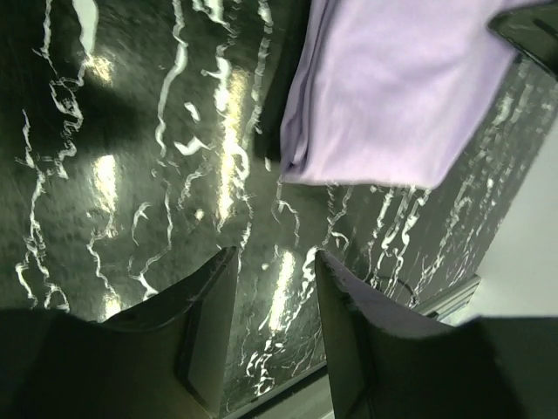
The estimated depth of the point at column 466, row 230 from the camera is 23.2 inches.
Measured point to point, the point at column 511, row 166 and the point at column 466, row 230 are 5.2 inches apart.
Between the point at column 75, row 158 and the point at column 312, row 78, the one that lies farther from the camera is the point at column 312, row 78.
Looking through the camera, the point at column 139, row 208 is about 7.8 inches away.
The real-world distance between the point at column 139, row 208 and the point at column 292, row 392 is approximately 14.4 inches.
